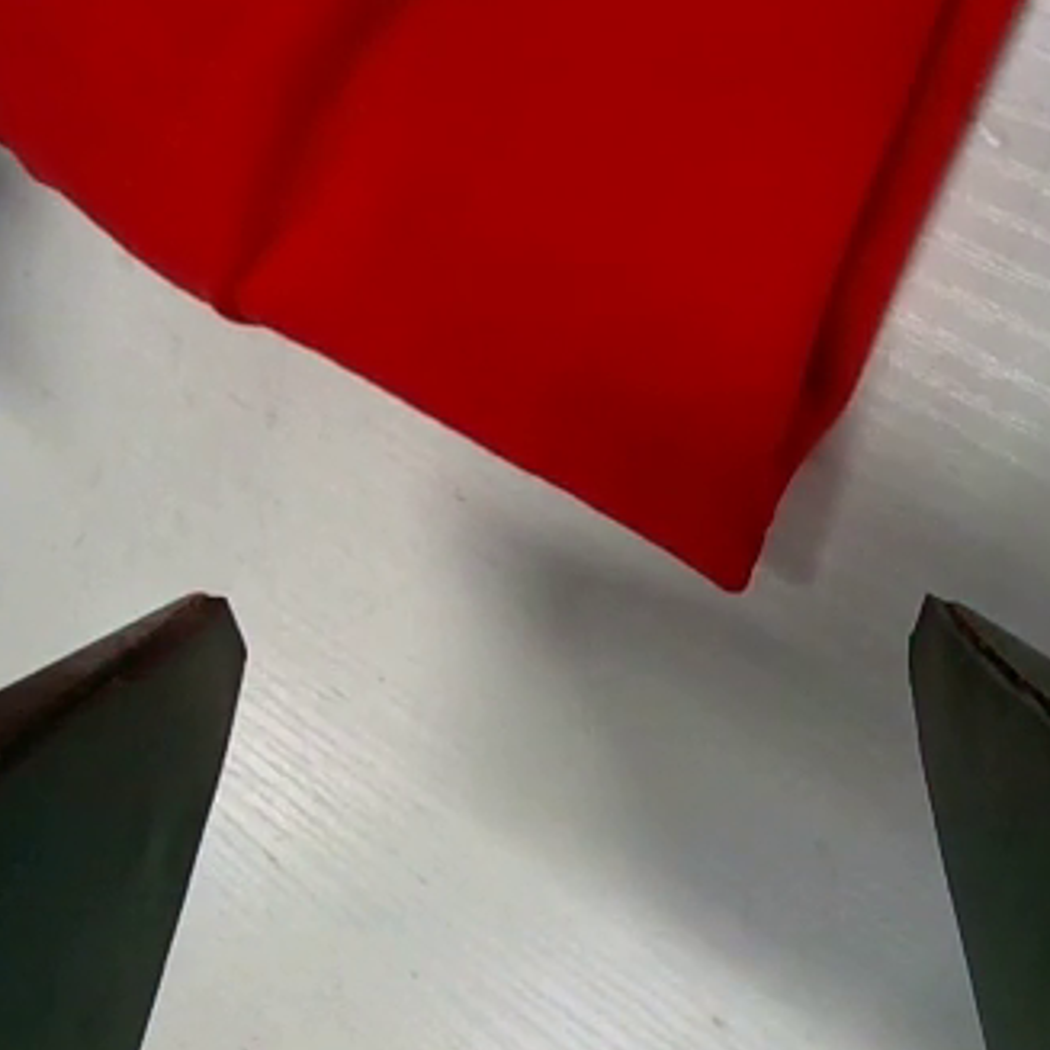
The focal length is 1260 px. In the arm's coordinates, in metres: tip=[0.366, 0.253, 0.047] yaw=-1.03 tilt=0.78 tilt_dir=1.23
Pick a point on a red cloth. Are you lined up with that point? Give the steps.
Red cloth: at (531, 49)
Spot straight below the gripper: (691, 555)
Gap right in the picture: about -0.021 m
Gap up in the picture: about 0.065 m
Picture right, in the arm's axes = (cos(yaw), sin(yaw)) = (cos(-1.03), sin(-1.03)) = (0.515, -0.857)
Picture up, in the arm's axes = (-sin(yaw), cos(yaw)) = (0.857, 0.515)
Move = gap right * picture right + gap up * picture up = -0.021 * (0.515, -0.857) + 0.065 * (0.857, 0.515) = (0.045, 0.051) m
New position = tip + move = (0.366, 0.253) + (0.045, 0.051) = (0.411, 0.304) m
Length of the move = sqrt(0.045^2 + 0.051^2) = 0.068 m
Lined up (within 0.02 m)? 0.068 >= 0.02, so no
